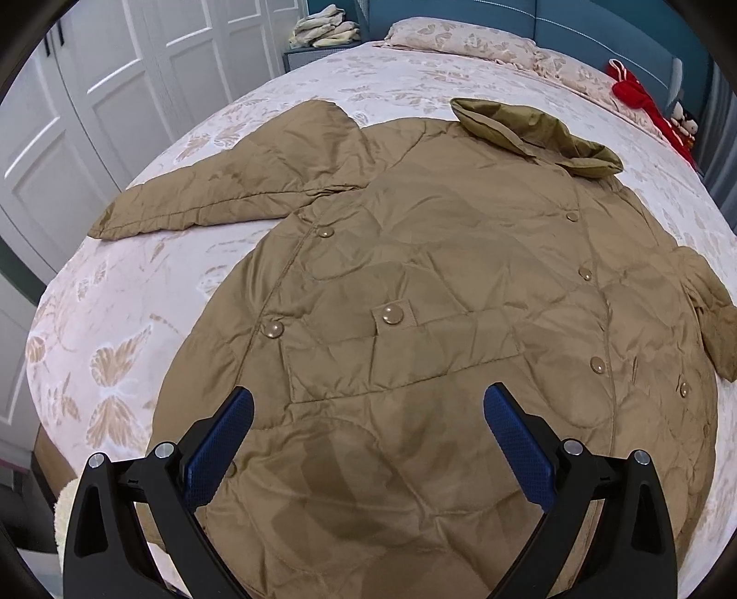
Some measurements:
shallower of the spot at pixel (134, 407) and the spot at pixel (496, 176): The spot at pixel (134, 407)
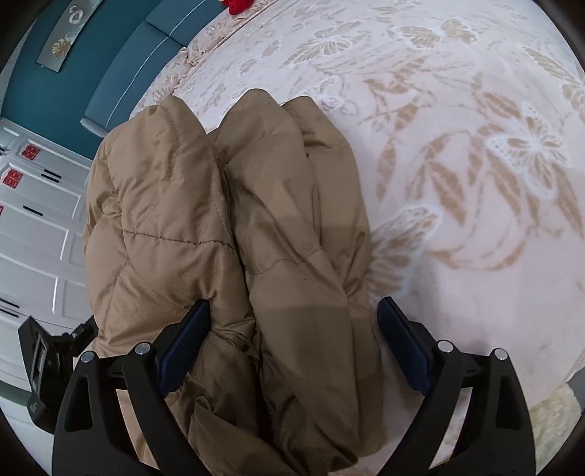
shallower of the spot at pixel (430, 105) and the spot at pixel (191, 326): The spot at pixel (191, 326)
